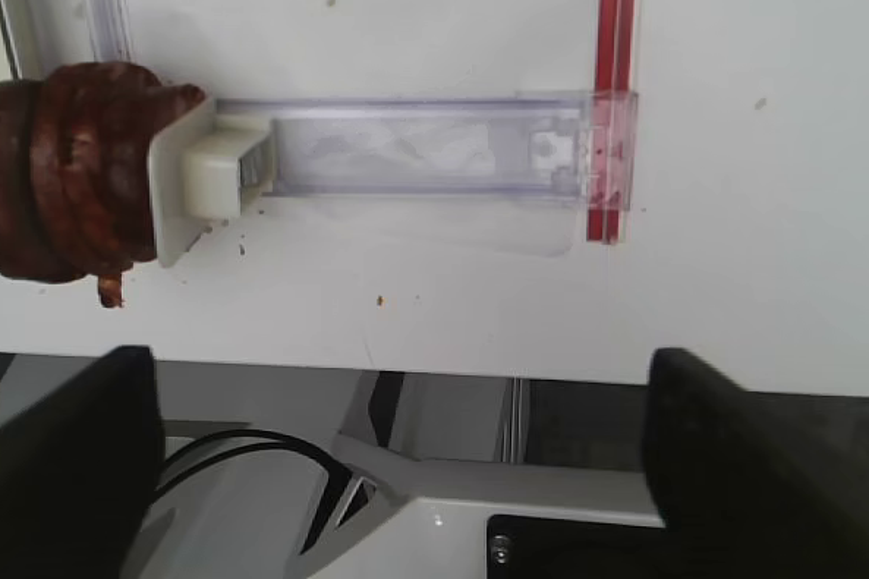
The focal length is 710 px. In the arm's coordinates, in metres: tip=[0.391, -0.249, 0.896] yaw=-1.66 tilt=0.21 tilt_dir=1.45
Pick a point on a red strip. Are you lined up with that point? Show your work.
Red strip: pixel (616, 57)
Spot straight below the gripper: (481, 165)
Offset right in the picture ≈ 0.039 m
Offset up in the picture ≈ 0.036 m
Picture right, in the arm's axes = (cos(yaw), sin(yaw)) = (cos(-1.66), sin(-1.66)) = (-0.089, -0.996)
Picture up, in the arm's axes = (-sin(yaw), cos(yaw)) = (0.996, -0.089)
Move = offset right × picture right + offset up × picture up = 0.039 × (-0.089, -0.996) + 0.036 × (0.996, -0.089) = (0.032, -0.042) m
Goal = tip + move = (0.391, -0.249) + (0.032, -0.042) = (0.423, -0.291) m
Distance to move = √(0.032² + (-0.042)²) = 0.053 m
Lined up (within 0.02 m)? 0.053 ≥ 0.02, so no
